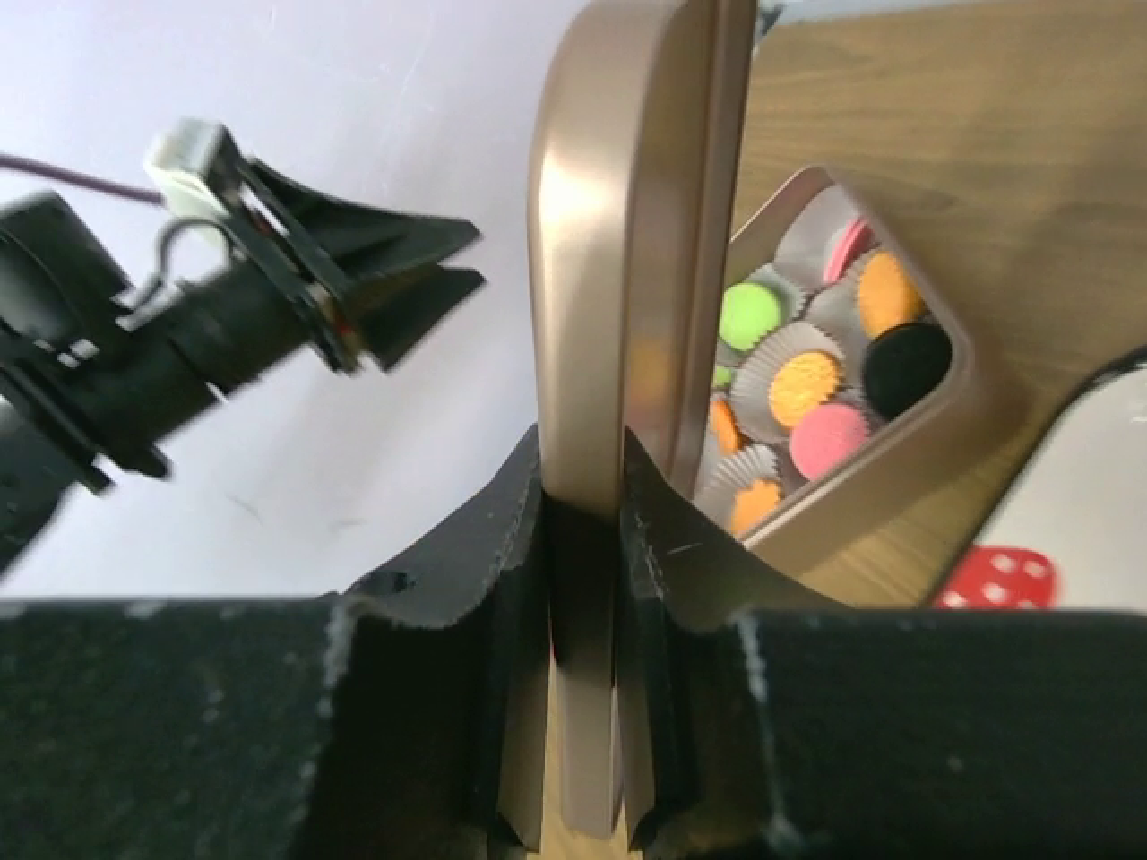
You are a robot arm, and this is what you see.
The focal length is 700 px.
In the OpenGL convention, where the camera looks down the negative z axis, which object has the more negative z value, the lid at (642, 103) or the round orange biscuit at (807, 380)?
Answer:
the round orange biscuit
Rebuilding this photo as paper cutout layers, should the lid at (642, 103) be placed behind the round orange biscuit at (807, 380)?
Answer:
no
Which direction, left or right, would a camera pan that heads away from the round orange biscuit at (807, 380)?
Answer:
left
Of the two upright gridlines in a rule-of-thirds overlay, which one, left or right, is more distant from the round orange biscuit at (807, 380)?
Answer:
left
